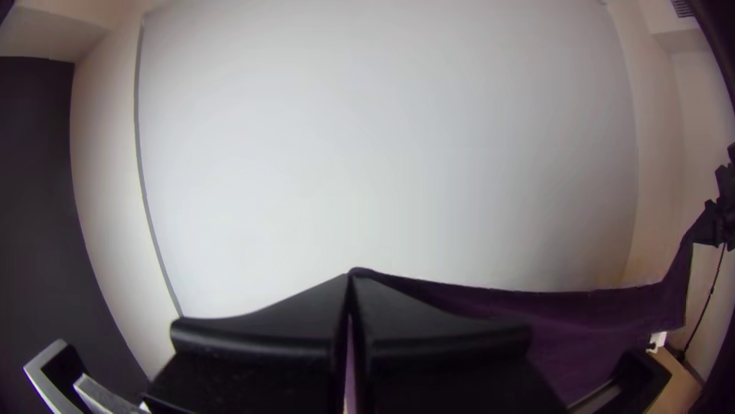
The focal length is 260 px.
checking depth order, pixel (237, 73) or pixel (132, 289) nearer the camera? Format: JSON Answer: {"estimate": "pixel (237, 73)"}
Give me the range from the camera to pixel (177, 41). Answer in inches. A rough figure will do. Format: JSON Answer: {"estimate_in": 23}
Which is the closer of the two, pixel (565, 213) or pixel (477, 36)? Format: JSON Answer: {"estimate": "pixel (477, 36)"}
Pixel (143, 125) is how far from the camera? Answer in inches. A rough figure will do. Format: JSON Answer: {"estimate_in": 25}
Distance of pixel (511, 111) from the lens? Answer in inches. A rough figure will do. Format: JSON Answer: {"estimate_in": 22}
